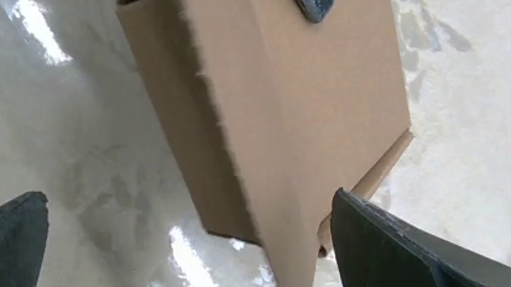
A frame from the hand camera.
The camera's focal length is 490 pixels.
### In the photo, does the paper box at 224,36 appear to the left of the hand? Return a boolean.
false

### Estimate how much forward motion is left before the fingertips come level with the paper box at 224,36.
Around 0.023 m forward.

